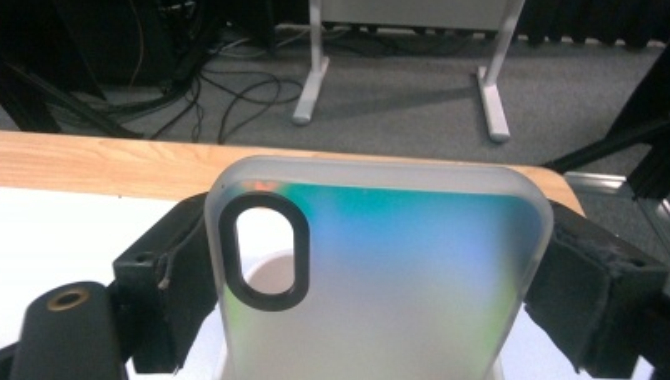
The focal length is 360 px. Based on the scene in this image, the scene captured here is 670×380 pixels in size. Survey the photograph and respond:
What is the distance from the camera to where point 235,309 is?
0.262 feet

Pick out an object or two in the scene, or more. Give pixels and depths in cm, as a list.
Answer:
- translucent iridescent phone case [392, 275]: 7.6 cm

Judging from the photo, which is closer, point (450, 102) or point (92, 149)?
point (92, 149)

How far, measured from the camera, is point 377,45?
1847mm

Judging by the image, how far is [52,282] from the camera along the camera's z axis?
0.816ft

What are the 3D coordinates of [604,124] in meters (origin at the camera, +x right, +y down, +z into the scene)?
(1.058, -0.259, 1.437)

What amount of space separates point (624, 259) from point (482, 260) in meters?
0.024

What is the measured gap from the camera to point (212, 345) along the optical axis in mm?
221

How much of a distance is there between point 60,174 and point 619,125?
132.9cm

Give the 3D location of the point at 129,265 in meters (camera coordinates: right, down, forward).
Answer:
(-0.037, 0.014, 0.064)

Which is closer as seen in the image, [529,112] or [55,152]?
[55,152]

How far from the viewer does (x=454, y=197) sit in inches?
2.67

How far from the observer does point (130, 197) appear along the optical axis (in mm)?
303

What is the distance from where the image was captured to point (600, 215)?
115.5 cm

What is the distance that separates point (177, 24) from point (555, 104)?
1.612 meters

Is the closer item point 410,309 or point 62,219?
point 410,309

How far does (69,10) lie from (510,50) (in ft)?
6.103

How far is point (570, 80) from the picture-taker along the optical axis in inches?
64.57
